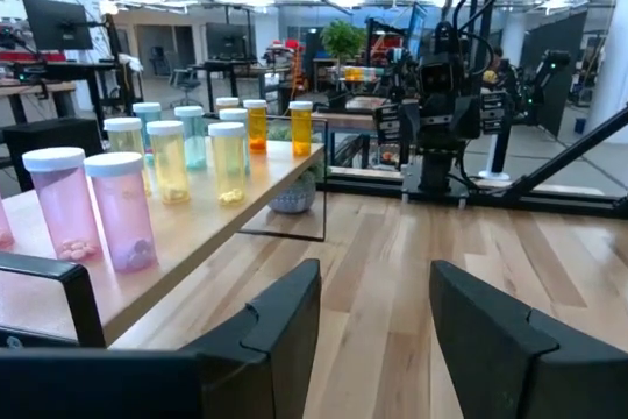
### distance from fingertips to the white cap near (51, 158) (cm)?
18 cm.

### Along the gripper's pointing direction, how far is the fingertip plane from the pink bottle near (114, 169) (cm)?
8 cm.

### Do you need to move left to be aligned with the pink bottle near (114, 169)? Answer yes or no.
Yes.

